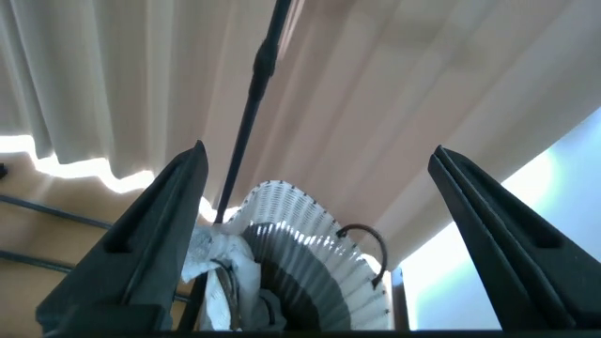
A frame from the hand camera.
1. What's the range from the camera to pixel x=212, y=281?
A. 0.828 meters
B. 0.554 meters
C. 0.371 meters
B.
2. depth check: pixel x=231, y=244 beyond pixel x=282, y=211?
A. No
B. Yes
A.
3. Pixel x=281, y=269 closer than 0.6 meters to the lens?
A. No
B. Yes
A.
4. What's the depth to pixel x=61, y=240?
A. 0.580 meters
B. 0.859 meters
B.
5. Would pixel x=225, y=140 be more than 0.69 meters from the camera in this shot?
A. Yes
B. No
A.
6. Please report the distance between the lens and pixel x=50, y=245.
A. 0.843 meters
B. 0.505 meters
A.
